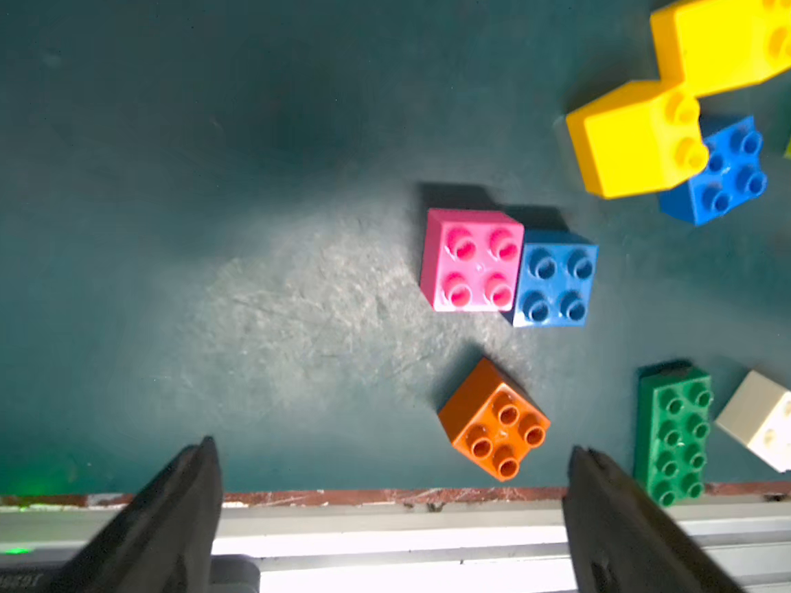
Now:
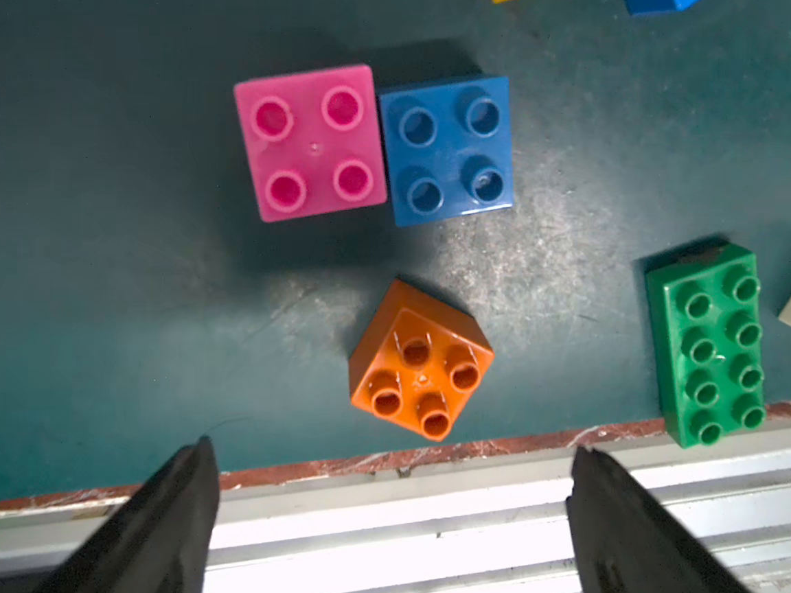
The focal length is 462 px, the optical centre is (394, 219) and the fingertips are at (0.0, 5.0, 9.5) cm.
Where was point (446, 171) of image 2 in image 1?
[554, 298]
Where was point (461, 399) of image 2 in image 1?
[524, 452]
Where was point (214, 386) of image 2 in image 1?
[338, 419]
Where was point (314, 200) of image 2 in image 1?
[470, 301]
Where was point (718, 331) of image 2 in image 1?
[682, 425]
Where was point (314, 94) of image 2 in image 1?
[488, 235]
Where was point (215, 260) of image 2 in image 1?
[368, 325]
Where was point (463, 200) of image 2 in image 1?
[559, 318]
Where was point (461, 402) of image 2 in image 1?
[523, 454]
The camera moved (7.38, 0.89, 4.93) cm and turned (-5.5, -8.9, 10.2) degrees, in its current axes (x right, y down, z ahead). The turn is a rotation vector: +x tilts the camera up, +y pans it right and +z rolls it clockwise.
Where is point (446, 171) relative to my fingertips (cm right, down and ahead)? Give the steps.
Match in image 1: (554, 298)
Lens distortion: small
Corrected for the turn = (554, 298) rotated by (5.5, 8.9, -10.2) degrees = (646, 219)
Shift in x = 646 - 446 = 200 px
Pixels from centre = 646 - 394 = 252 px
Depth = (focal length * move right - pixels from centre * move ahead) / shift = (462 * 7.38 - 252 * 4.93) / 200 = (3409.56 - 1242.36) / 200 = 2167.2 / 200 = 10.8 cm
Right of the camera = (x - centre x) * depth / focal length = (446 - 394) * 10.8 / 462 = 1.2 cm
Down from the camera = (y - centre y) * depth / focal length = (171 - 219) * 10.8 / 462 = -1.1 cm
From the fingertips = (right, down, depth) - fingertips = (1.2, -1.1, 10.8) - (0.0, 5.0, 9.5) = (1.2, -6.1, 1.3) cm
Between the fingers? no
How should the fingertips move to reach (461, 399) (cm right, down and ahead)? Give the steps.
Match in image 1: (524, 452)
Lens distortion: small
Corrected for the turn = (524, 452) rotated by (5.5, 8.9, -10.2) degrees = (635, 378)
Shift in x = 635 - 461 = 174 px
Pixels from centre = 635 - 394 = 241 px
Depth = (focal length * move right - pixels from centre * move ahead) / shift = (462 * 7.38 - 241 * 4.93) / 174 = (3409.56 - 1188.13) / 174 = 2221.43 / 174 = 12.8 cm
Right of the camera ≈ 1.8 cm
Down from the camera ≈ 4.7 cm
From the fingertips = (right, down, depth) - fingertips = (1.8, 4.7, 12.8) - (0.0, 5.0, 9.5) = (1.8, -0.3, 3.3) cm
Between the fingers? no
